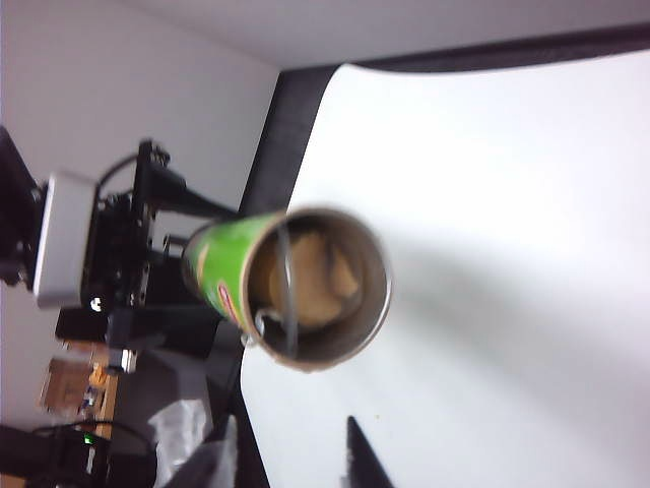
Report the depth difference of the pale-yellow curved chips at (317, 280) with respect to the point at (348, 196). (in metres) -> -0.289m
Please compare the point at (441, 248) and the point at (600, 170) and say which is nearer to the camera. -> The point at (600, 170)
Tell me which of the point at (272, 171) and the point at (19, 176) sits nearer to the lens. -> The point at (19, 176)
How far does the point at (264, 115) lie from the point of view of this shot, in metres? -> 3.160m
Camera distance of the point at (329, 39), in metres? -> 1.921m
